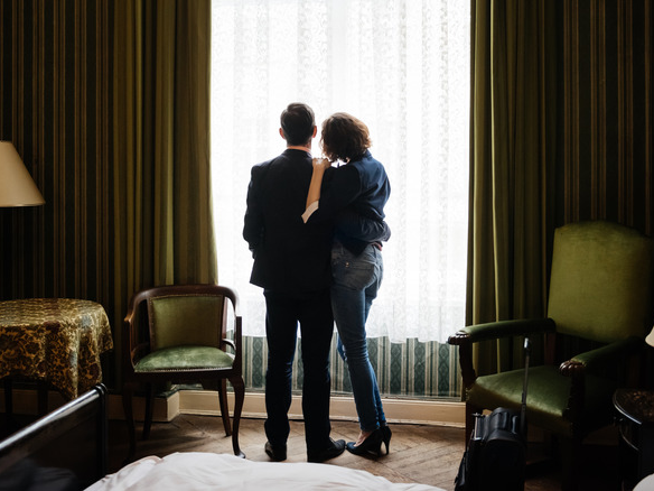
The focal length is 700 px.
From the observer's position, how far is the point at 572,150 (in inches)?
134

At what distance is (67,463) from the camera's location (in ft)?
5.84

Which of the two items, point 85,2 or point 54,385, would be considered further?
point 85,2

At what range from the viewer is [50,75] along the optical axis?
148 inches

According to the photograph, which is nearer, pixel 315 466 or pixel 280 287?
pixel 315 466

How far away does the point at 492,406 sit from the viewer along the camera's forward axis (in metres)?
2.87

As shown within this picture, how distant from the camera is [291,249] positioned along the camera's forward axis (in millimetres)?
2936

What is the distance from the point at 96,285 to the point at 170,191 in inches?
26.5

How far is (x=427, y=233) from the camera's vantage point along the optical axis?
356 cm

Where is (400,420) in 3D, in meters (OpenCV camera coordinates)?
(0.39, 0.92, 3.67)

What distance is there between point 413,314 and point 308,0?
1714 millimetres

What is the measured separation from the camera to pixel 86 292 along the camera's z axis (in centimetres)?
379

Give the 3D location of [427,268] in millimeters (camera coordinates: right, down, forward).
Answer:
(513, 117, 3571)

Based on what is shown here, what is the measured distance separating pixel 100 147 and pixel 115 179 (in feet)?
0.69

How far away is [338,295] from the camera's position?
3081mm

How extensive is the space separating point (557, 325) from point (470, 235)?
0.60 meters

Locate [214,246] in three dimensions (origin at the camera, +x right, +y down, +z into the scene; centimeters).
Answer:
(-59, 0, 365)

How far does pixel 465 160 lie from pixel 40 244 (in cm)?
233

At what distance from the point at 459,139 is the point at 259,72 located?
3.59 feet

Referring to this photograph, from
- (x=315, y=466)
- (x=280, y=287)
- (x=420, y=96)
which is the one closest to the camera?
(x=315, y=466)

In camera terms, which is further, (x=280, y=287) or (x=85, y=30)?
(x=85, y=30)

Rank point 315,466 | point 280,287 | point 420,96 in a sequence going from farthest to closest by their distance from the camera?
point 420,96
point 280,287
point 315,466

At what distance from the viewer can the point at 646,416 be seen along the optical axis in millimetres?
2236
